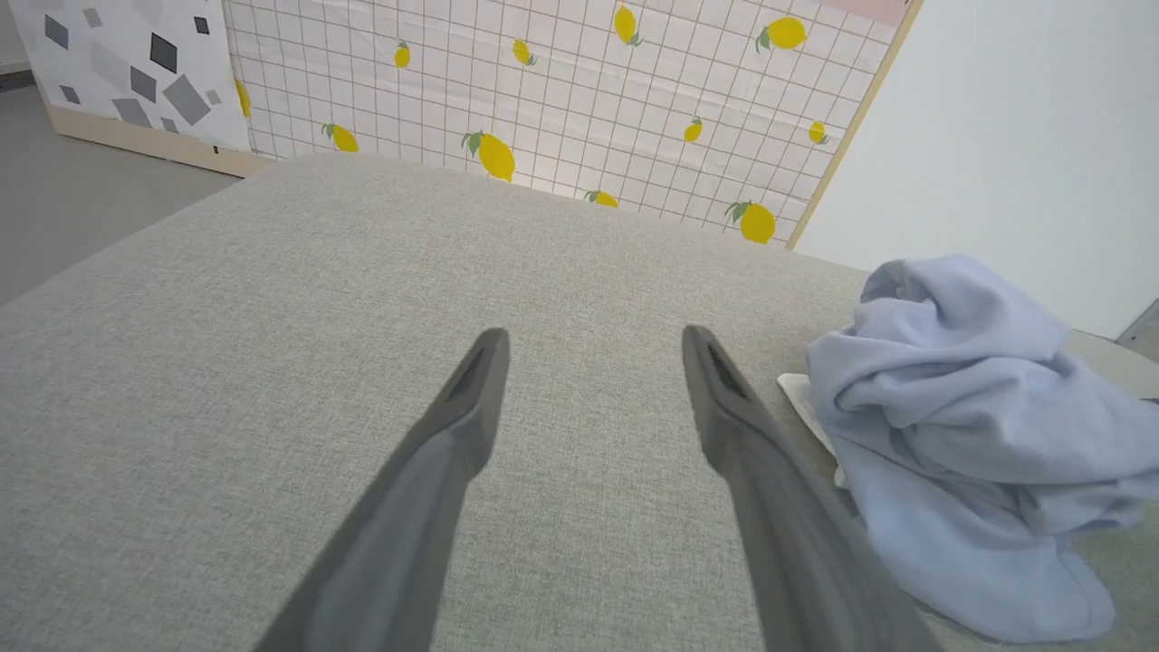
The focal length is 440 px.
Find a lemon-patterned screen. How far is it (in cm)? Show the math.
Location: (544, 91)
Opposite edges: (248, 122), (857, 122)
Size in the image = 857 − 248 = 609 px
Physical size ≈ 126.3 cm
Depth = focal length × physical size / size in the image = 440 × 126.3 / 609 = 91.3 cm
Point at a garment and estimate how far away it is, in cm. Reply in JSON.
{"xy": [979, 436], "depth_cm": 16.6}
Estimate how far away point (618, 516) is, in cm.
19.1
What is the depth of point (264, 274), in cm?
26.7
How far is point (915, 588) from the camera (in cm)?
18.1
